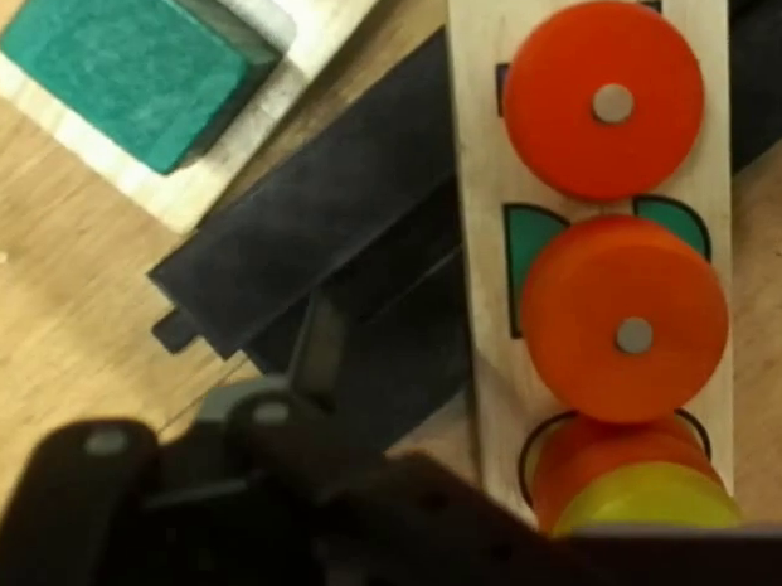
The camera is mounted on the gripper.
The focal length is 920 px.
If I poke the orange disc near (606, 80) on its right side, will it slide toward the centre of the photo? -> yes
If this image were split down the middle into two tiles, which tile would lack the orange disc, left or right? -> left
